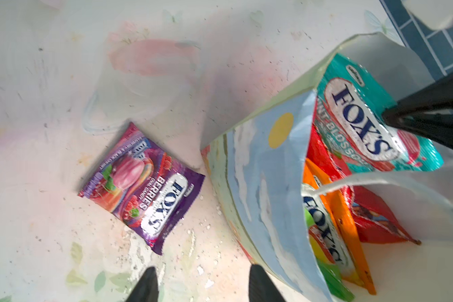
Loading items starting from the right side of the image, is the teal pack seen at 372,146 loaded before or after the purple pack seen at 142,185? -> before
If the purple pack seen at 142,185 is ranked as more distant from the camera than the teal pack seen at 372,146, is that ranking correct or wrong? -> correct
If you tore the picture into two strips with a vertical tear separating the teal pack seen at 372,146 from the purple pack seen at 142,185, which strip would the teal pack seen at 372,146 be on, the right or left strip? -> right
